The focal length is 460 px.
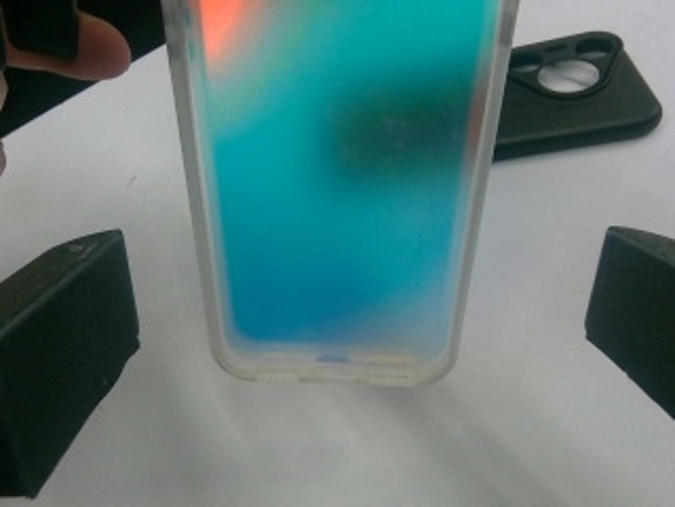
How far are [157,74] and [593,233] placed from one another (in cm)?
35.8

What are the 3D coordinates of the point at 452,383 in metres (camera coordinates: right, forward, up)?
(0.043, 0.171, -0.048)

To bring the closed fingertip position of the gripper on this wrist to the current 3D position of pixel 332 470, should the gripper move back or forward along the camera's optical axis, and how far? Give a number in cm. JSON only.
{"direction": "forward", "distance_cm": 5.1}

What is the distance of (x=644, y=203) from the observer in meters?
0.196

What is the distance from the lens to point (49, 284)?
0.217 ft

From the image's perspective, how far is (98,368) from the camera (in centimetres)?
7.5

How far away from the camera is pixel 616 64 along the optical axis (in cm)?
23.3

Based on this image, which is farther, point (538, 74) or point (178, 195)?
point (178, 195)

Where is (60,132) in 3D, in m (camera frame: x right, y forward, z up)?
(-0.229, 0.371, 0.100)

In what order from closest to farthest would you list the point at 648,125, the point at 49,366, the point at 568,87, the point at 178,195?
the point at 49,366 < the point at 648,125 < the point at 568,87 < the point at 178,195

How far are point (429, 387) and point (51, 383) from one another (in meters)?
0.135

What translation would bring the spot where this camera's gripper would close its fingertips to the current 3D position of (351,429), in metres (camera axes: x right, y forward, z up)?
(-0.001, 0.058, -0.057)

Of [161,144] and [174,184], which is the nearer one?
[174,184]

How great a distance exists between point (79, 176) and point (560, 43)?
0.320 m

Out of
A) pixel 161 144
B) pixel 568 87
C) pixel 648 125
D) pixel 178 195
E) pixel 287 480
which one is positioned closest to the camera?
pixel 287 480

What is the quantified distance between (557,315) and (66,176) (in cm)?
32.8

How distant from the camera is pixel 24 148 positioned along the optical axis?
370 mm

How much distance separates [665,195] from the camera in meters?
0.196

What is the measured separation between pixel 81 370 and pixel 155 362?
14.9cm

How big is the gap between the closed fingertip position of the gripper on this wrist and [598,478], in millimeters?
101

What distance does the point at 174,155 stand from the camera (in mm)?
307

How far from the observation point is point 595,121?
21.6cm

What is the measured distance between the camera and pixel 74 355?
69 mm

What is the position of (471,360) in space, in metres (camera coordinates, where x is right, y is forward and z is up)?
(0.051, 0.174, -0.040)

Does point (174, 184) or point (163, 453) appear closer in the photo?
point (163, 453)

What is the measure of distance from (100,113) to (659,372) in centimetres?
41.2

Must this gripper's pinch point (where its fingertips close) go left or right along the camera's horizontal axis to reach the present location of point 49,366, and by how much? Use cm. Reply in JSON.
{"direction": "left", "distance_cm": 4.7}
